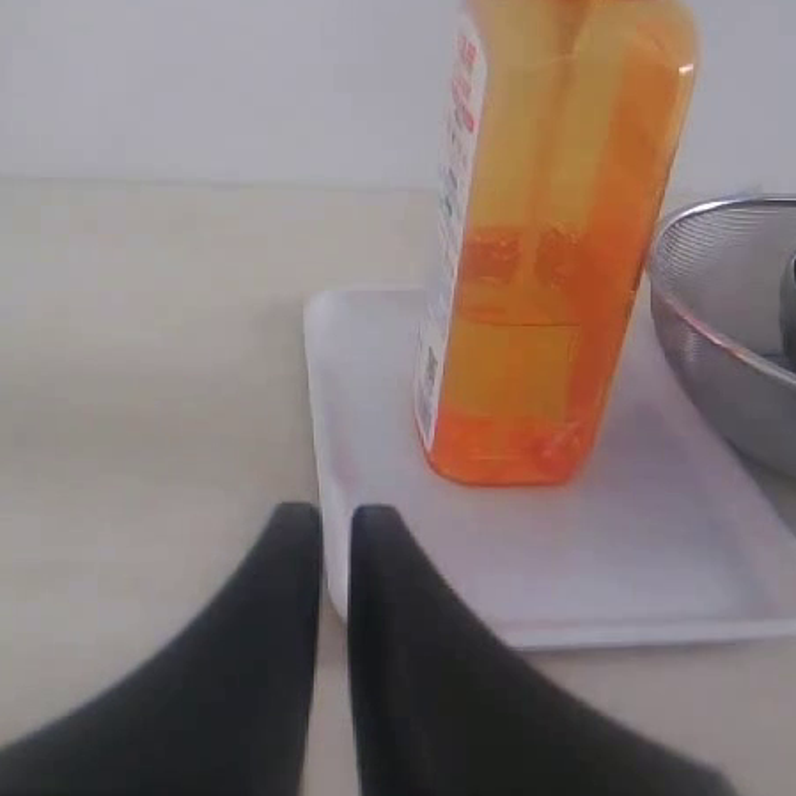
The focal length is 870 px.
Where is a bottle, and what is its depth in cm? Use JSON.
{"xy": [571, 75], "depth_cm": 28.9}
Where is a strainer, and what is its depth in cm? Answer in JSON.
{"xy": [720, 252], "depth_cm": 48.8}
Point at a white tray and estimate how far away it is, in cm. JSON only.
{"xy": [662, 546], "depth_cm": 37.0}
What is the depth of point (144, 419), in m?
0.43
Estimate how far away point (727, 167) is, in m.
0.69
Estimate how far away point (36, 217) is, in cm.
61.5
